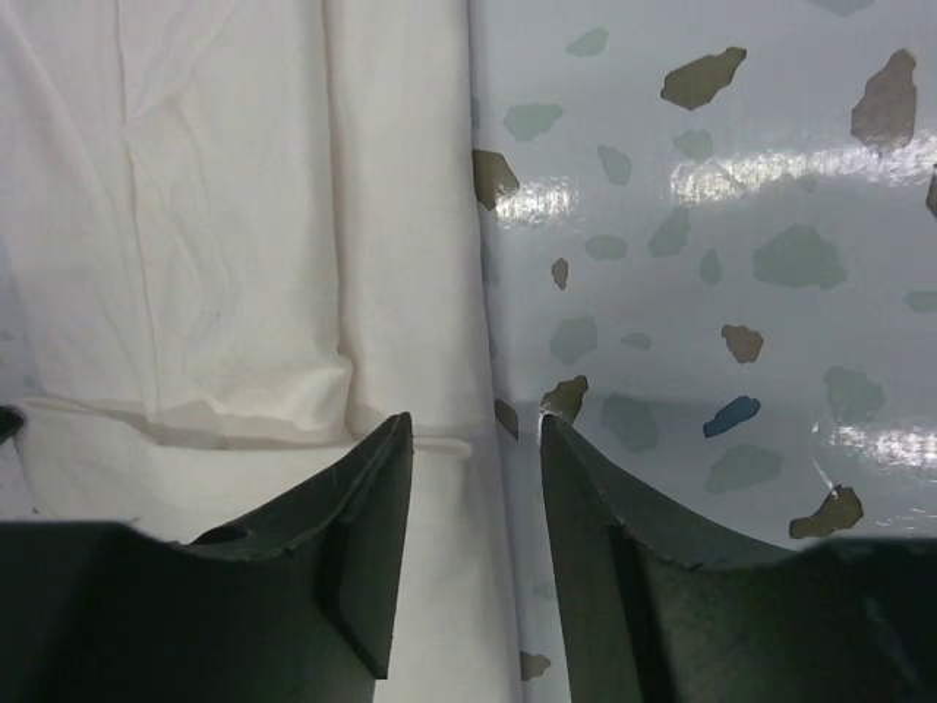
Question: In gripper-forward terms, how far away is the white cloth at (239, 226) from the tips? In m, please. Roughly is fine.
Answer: The white cloth at (239, 226): 0.09 metres.

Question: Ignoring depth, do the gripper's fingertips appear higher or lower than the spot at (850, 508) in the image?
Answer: In the image, the gripper's fingertips appear higher than the spot at (850, 508).

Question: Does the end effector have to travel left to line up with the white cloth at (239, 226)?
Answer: Yes

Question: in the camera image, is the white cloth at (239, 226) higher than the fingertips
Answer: Yes.

